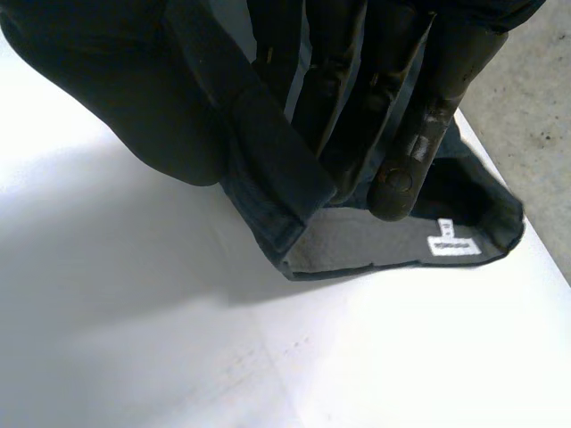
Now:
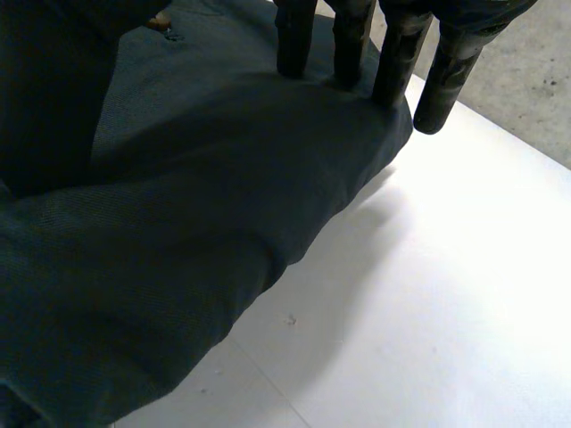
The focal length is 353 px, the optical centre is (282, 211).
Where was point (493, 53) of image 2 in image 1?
[514, 91]
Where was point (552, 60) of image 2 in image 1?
[556, 117]
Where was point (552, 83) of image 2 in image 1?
[547, 137]
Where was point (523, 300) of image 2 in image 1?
[434, 299]
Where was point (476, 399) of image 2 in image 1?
[366, 353]
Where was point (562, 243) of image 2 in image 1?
[486, 270]
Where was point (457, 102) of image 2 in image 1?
[464, 120]
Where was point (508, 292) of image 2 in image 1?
[425, 290]
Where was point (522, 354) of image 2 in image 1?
[413, 335]
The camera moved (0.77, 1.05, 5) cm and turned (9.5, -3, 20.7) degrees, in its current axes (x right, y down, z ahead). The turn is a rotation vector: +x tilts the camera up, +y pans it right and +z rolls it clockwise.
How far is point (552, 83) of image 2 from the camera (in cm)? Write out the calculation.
Match in image 1: (547, 137)
Lens distortion: small
Without the rotation = (547, 137) rotated by (-9.5, 3, -20.7) degrees = (531, 103)
Parallax in x = 531 - 552 = -21 px
Pixels from centre = 531 - 282 = 249 px
Depth = (focal length × move right - pixels from centre × move ahead) / parallax = (353 × 0.77 - 249 × 5) / (-21) = (271.81 - 1245) / (-21) = -973.19 / (-21) = 46.3 cm
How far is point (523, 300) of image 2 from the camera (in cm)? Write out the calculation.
Match in image 1: (434, 299)
Lens distortion: small
Without the rotation = (434, 299) rotated by (-9.5, 3, -20.7) degrees = (497, 297)
Parallax in x = 497 - 523 = -26 px
Pixels from centre = 497 - 282 = 215 px
Depth = (focal length × move right - pixels from centre × move ahead) / parallax = (353 × 0.77 - 215 × 5) / (-26) = (271.81 - 1075) / (-26) = -803.19 / (-26) = 30.9 cm
